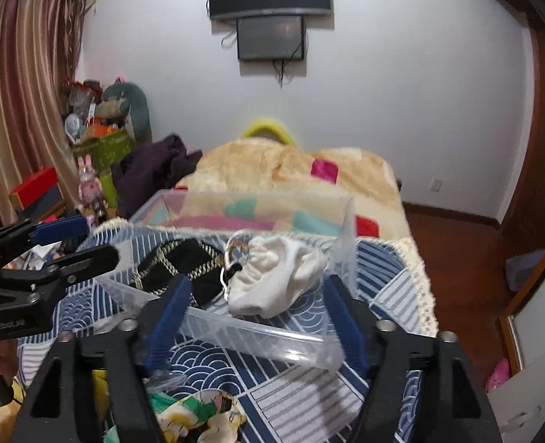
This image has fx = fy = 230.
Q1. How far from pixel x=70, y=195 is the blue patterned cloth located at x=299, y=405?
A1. Just about 195.4 cm.

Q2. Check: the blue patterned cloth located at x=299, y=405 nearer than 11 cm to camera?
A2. no

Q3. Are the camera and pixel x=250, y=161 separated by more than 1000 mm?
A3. no

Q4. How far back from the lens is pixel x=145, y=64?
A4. 124.8 cm from the camera.

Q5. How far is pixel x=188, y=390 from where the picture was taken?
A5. Its depth is about 15.9 cm.

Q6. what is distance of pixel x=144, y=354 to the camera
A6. That's 5.8 cm.

